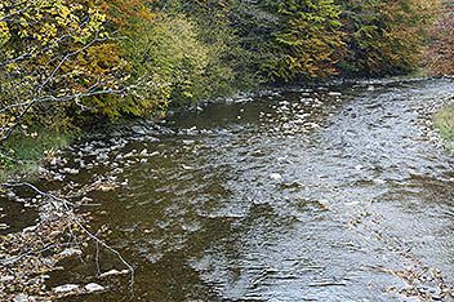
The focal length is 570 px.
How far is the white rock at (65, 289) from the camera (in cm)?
709.2
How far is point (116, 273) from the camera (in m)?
7.633
